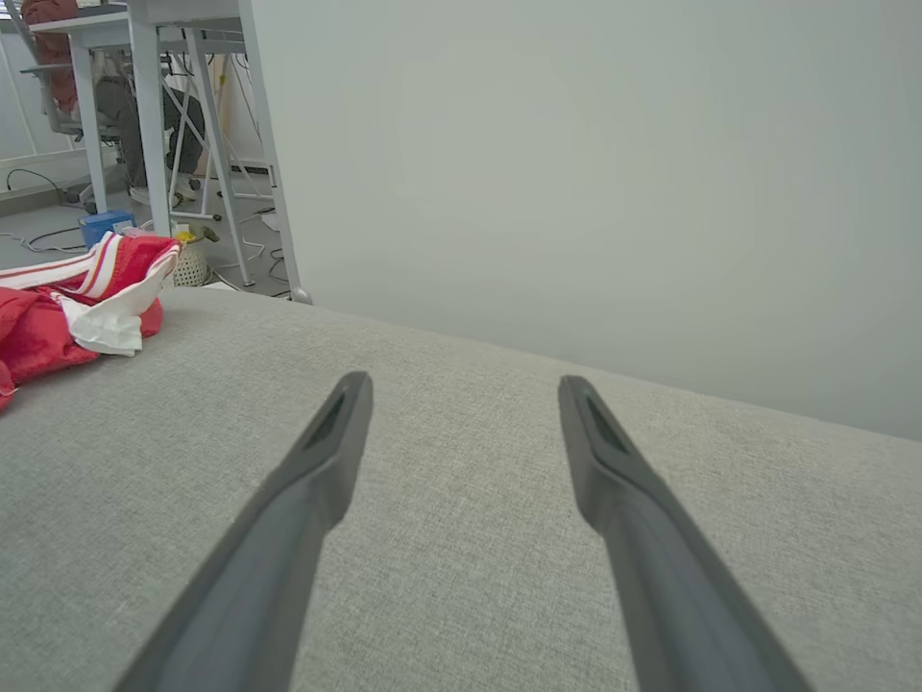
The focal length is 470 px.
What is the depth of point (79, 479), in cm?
26.9
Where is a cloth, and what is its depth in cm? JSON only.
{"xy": [20, 323], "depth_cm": 34.2}
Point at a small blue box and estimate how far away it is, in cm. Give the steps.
Pixel: (118, 217)
Edges: (82, 235), (126, 212)
Size in the image = sqrt((126 - 82)**2 + (235 - 212)**2) = 50 px
Real size ~ 14.3 cm
Depth = focal length * real size / size in the image = 470 * 14.3 / 50 = 134.4 cm
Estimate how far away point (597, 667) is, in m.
0.179
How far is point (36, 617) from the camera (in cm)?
20.1
